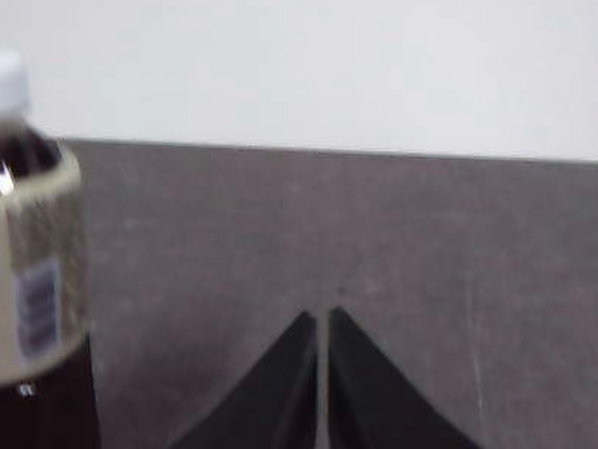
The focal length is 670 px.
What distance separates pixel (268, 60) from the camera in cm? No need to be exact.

around 69 cm

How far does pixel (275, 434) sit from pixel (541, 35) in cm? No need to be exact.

around 67 cm

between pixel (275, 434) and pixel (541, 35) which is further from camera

pixel (541, 35)

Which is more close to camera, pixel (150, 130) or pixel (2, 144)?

pixel (2, 144)

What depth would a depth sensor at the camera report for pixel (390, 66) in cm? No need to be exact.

around 69 cm

